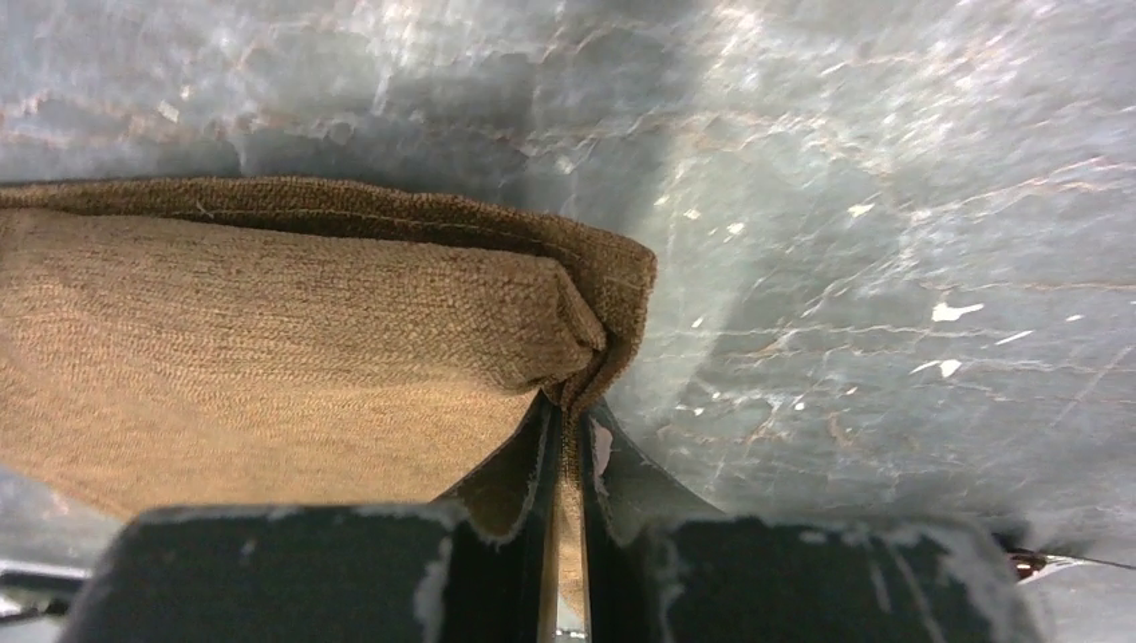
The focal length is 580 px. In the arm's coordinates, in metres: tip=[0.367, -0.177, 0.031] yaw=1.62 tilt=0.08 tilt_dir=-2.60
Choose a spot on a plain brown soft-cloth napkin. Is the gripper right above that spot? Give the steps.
Plain brown soft-cloth napkin: pixel (286, 340)
Spot straight below the gripper: (572, 340)
Gap right in the image ≈ -0.063 m
Gap up in the image ≈ 0.026 m
Image right, in the arm's axes = (cos(yaw), sin(yaw)) = (cos(1.62), sin(1.62)) = (-0.049, 0.999)
Image up, in the arm's axes = (-sin(yaw), cos(yaw)) = (-0.999, -0.049)
Move = gap right × image right + gap up × image up = -0.063 × (-0.049, 0.999) + 0.026 × (-0.999, -0.049) = (-0.023, -0.064) m
Goal = tip + move = (0.367, -0.177) + (-0.023, -0.064) = (0.344, -0.241) m
Distance to move = √((-0.023)² + (-0.064)²) = 0.068 m
Lined up (within 0.02 m)? 0.068 ≥ 0.02, so no
